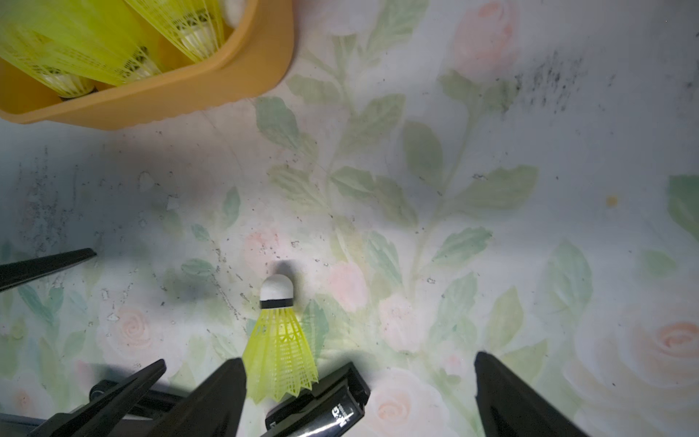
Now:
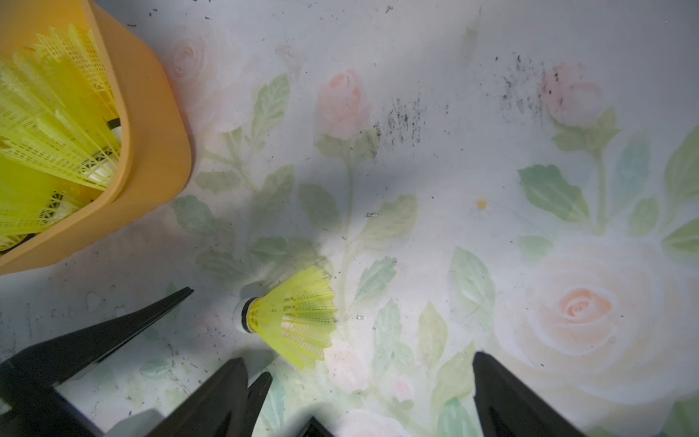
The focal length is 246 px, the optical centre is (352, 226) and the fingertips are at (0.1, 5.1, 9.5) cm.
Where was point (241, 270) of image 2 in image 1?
[314, 196]
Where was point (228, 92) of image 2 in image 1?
out of view
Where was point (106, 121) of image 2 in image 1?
out of view
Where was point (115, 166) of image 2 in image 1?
[212, 35]
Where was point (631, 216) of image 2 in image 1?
out of view
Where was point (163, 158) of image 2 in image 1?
[272, 41]
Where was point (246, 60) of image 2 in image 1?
out of view
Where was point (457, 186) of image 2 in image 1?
[591, 174]
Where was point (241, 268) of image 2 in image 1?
[314, 194]
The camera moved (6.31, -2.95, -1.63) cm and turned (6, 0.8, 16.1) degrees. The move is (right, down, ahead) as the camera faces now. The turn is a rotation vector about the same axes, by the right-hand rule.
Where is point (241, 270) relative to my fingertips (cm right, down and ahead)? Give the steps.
In image 1: (314, 196)
Lens distortion: small
With the camera's turn undone = (314, 196) rotated by (-6, -0.8, -16.1) degrees = (307, 234)
Disparity in x = 307 − 241 = 66 px
Pixels from centre = 307 − 352 = -45 px
Depth = (focal length × move right − pixels from centre × move ahead) ÷ disparity = (246 × 6.31 − (-45) × (-1.63)) ÷ 66 = (1552.26 − 73.35) ÷ 66 = 1478.91 ÷ 66 = 22.4 cm
Right of the camera ≈ -10.1 cm
Down from the camera ≈ 3.8 cm
From the fingertips = (right, down, depth) − fingertips = (-10.1, 3.8, 22.4) − (0.1, 5.1, 9.5) = (-10.2, -1.3, 12.9) cm
Between the fingers? no
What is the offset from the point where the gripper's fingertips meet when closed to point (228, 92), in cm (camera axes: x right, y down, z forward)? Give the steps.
In image 1: out of view, so can't triangulate
Estimated depth ≈ 21.8 cm
Right of the camera ≈ -11.0 cm
Down from the camera ≈ -11.0 cm
From the fingertips = (right, down, depth) − fingertips = (-11.0, -11.0, 21.8) − (0.1, 5.1, 9.5) = (-11.1, -16.1, 12.3) cm
Between the fingers? no
